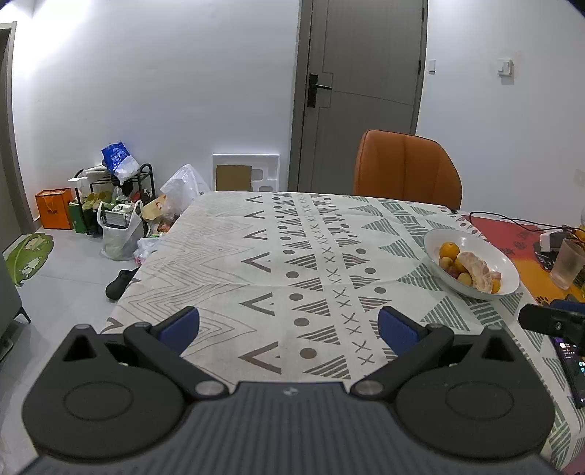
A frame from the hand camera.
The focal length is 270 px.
Question: Checking: how far is the spot at pixel 252,91 from my camera right now? Say it as you would aloud.
Answer: sixty-two inches

Question: Checking: how far is the spot at pixel 365,370 from my camera right now? Say it as you would aloud.
Answer: ten inches

Question: Checking: how far is the spot at pixel 316,182 from my camera right now? Say it as you would aloud.
Answer: seventy-five inches

Question: Checking: how far is the spot at pixel 252,292 from my camera right now? Say it as you would aloud.
Answer: fourteen inches

Question: Checking: how far is the spot at pixel 424,154 from my camera right now? Say it as you would aloud.
Answer: thirty-six inches

Question: Checking: how far is the spot at pixel 434,38 from my camera right now? Say it as you would aloud.
Answer: forty-nine inches

Question: Report the point-to-point distance between the spot at pixel 365,370 and the spot at pixel 252,292. Say it as you would aloud.
Answer: seven inches

Question: The spot at pixel 470,359 from the spot at pixel 424,154, distance? Say it as you would aloud.
Answer: forty-one inches

